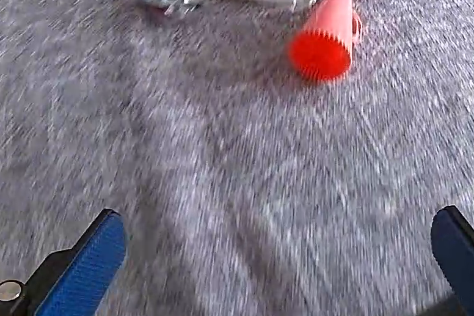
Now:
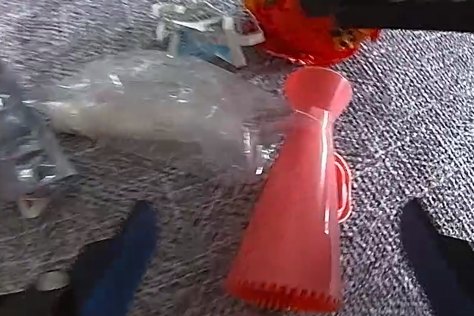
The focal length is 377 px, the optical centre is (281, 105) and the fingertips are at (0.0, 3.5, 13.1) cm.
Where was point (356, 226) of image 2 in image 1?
[363, 50]
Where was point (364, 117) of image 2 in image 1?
[373, 5]
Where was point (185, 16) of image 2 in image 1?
out of view
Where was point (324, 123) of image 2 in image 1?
out of view
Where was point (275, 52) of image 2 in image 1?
out of view
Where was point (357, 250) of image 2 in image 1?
[363, 61]
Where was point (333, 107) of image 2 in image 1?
out of view
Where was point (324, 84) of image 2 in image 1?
out of view
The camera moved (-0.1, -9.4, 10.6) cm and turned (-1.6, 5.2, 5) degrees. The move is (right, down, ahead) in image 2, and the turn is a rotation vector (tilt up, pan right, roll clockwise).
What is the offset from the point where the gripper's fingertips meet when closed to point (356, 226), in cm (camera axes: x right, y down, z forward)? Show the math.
Same point in image 1: (363, 50)
Lens distortion: small
With the camera's turn undone = (363, 50) rotated by (1.6, -5.2, -5) degrees = (323, 35)
Shift in y = 35 − 226 = -191 px
Pixels from centre = 35 − 105 = -70 px
Depth = (focal length × move down − pixels from centre × move ahead) / shift = (377 × (-9.4) − (-70) × 10.6) / (-191) = (-3543.8 − (-742)) / (-191) = -2801.8 / (-191) = 14.7 cm
Right of the camera ≈ 3.1 cm
Down from the camera ≈ 4.9 cm
Offset = (right, down, depth) − fingertips = (3.1, 4.9, 14.7) − (0.0, 3.5, 13.1) = (3.1, 1.4, 1.6) cm
Is that point where the fingertips would close? no
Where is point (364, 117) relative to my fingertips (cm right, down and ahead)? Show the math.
Same point in image 1: (373, 5)
Lens distortion: small
With the camera's turn undone = (373, 5) rotated by (1.6, -5.2, -5) degrees = (329, -11)
Shift in y = -11 − 117 = -128 px
Pixels from centre = -11 − 105 = -116 px
Depth = (focal length × move down − pixels from centre × move ahead) / shift = (377 × (-9.4) − (-116) × 10.6) / (-128) = (-3543.8 − (-1229.6)) / (-128) = -2314.2 / (-128) = 18.1 cm
Right of the camera = (x − centre x) × depth / focal length = (364 − 281) × 18.1 / 377 = 4.0 cm
Down from the camera = (y − centre y) × depth / focal length = (117 − 105) × 18.1 / 377 = 0.6 cm
Offset = (right, down, depth) − fingertips = (4.0, 0.6, 18.1) − (0.0, 3.5, 13.1) = (4.0, -2.9, 5.0) cm
Is that point where the fingertips would close? no
